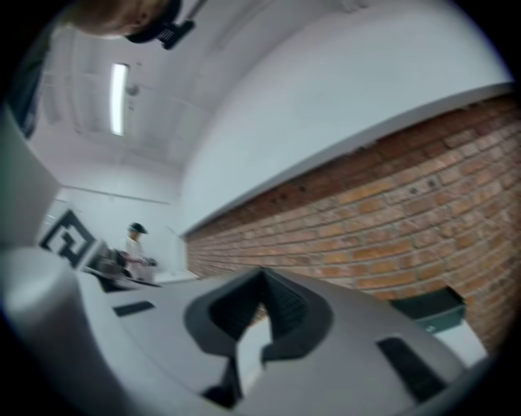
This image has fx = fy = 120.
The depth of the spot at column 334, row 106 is 0.38m.
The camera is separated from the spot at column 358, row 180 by 0.43m.
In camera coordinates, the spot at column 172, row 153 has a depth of 2.30m.
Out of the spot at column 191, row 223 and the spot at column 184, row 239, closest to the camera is the spot at column 191, row 223.
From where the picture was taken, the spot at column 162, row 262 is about 1.87m away.
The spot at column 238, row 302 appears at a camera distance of 0.07m.
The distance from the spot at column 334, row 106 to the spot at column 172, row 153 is 3.13m.
